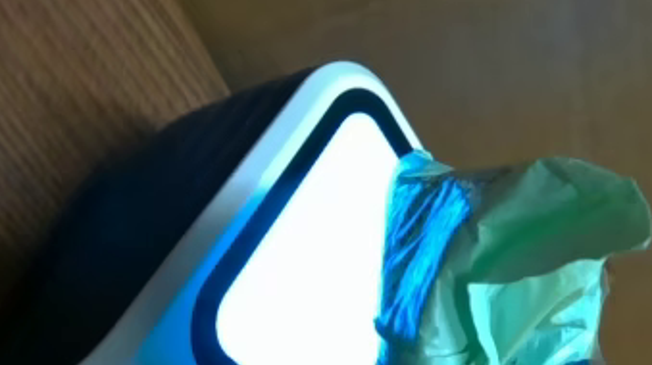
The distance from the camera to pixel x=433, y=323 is 85 millimetres.
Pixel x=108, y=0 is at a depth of 221 millimetres.
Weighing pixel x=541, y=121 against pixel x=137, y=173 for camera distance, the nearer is pixel x=137, y=173.
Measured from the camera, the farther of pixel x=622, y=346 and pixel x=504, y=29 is pixel x=622, y=346.
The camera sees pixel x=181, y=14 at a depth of 250 millimetres.
